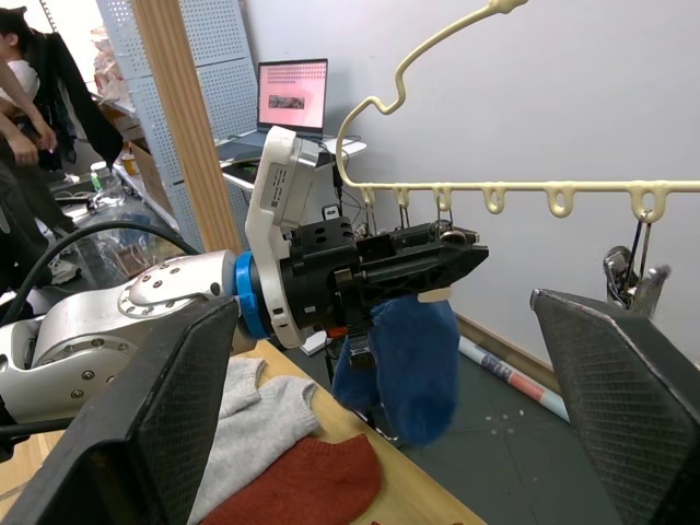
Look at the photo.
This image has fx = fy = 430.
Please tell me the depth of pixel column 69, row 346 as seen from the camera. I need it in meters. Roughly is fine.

0.20

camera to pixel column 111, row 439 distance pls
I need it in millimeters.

58

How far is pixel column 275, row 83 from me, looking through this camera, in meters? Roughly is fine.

1.40

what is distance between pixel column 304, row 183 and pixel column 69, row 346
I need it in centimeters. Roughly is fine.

14

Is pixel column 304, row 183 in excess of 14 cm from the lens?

yes

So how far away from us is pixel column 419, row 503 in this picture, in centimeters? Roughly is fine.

34

